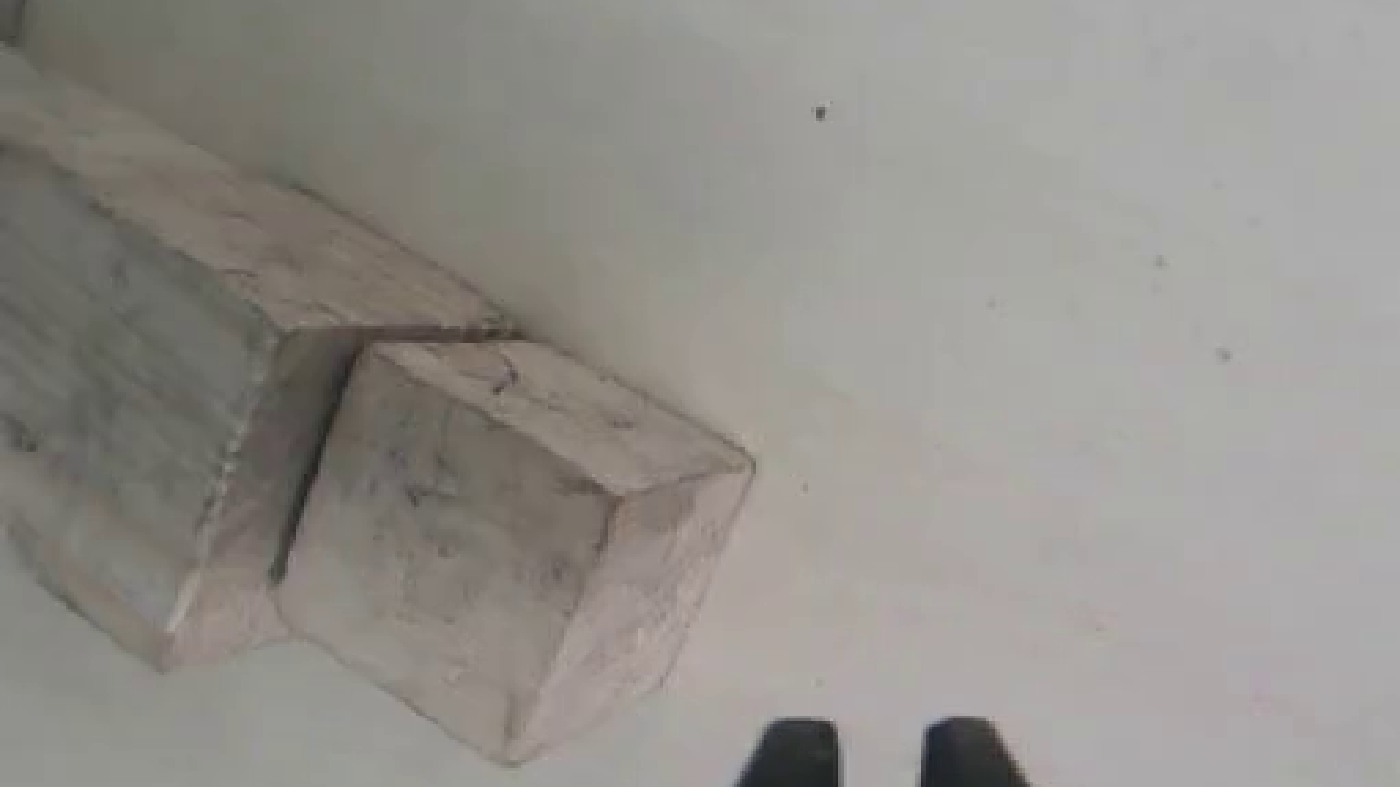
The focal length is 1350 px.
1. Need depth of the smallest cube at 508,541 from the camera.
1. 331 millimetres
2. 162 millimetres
2. 162 millimetres
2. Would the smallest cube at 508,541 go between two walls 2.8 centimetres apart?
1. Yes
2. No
2. No
